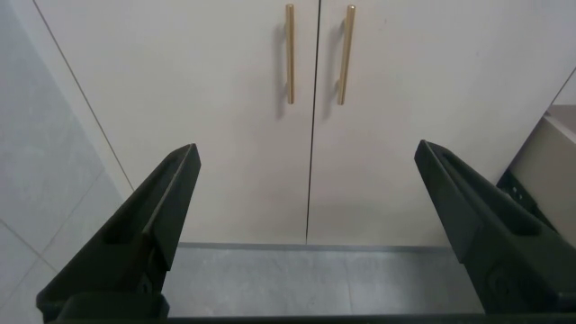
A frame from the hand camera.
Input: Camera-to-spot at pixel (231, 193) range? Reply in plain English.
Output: Somewhere near 0.709 m.
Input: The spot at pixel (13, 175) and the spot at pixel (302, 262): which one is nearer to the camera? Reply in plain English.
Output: The spot at pixel (13, 175).
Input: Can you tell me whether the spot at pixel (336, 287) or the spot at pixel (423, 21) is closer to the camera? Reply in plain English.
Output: the spot at pixel (423, 21)
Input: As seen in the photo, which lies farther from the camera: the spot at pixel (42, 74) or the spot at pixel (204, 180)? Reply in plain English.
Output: The more distant is the spot at pixel (204, 180).
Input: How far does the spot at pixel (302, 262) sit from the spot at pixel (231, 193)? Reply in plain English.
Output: ~0.312 m
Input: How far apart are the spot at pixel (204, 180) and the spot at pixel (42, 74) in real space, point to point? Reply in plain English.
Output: roughly 0.342 m
